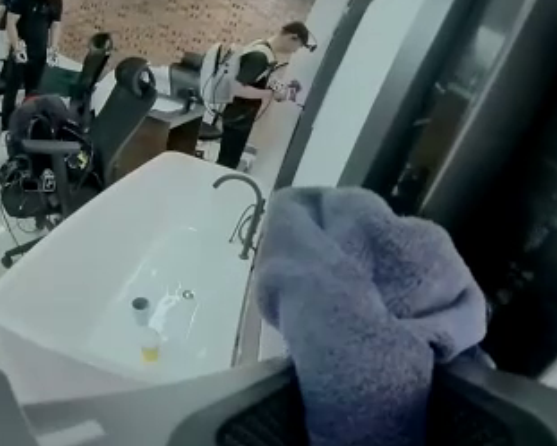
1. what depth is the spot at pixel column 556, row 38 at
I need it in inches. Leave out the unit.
2.5
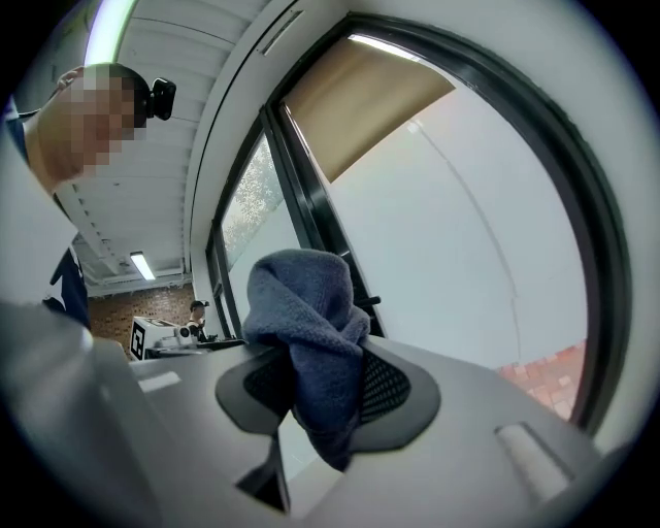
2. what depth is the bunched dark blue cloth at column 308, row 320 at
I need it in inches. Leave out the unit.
2.9
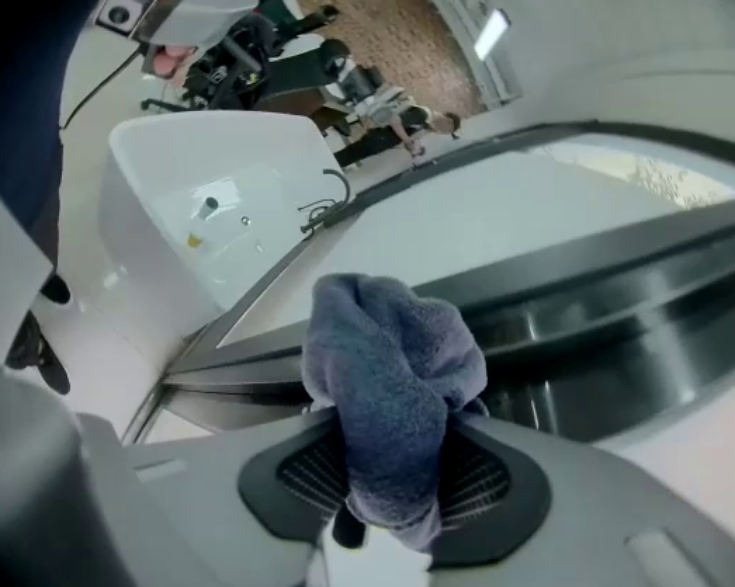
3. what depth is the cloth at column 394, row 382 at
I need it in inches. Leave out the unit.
3.3
